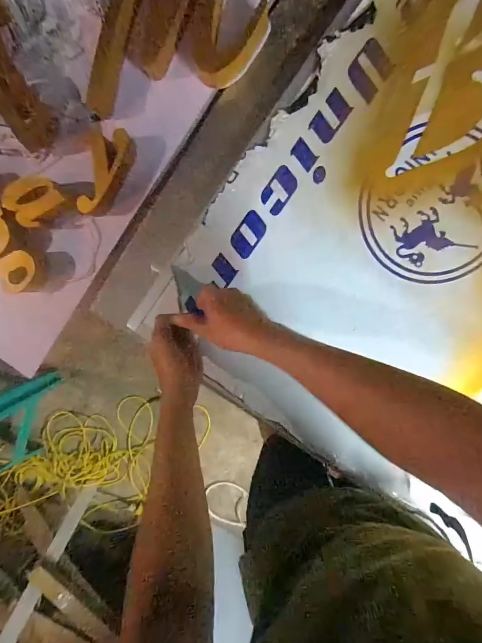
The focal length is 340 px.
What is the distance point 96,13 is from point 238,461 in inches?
55.15

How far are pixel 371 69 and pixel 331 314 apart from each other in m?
0.37

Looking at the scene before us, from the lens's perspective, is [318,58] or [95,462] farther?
[95,462]

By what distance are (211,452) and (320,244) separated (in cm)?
110.9

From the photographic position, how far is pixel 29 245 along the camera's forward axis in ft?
1.81

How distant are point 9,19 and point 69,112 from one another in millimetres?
151

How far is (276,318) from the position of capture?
561mm

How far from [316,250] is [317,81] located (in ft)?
0.81

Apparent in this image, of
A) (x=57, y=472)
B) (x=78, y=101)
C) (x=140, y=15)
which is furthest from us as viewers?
(x=57, y=472)

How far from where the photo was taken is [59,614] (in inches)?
43.04

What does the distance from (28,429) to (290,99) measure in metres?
1.42

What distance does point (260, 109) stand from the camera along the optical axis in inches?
21.40

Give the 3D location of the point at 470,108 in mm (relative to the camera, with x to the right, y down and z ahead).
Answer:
(348, -323, 514)

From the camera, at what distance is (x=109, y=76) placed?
517 mm

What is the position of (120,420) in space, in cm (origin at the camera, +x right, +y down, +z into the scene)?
(-49.8, 41.1, 140.4)

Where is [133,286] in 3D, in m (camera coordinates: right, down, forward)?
(-0.182, -0.060, 0.578)

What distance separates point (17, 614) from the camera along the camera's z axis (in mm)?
1028

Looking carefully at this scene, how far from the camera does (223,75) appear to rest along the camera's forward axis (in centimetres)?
52.2

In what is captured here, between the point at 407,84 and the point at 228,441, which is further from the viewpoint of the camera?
the point at 228,441

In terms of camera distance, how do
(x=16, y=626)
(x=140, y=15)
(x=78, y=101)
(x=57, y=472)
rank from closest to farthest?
(x=140, y=15) → (x=78, y=101) → (x=16, y=626) → (x=57, y=472)

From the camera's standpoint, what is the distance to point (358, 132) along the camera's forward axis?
522 millimetres

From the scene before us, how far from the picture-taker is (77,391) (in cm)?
135.7

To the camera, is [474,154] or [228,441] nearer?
[474,154]
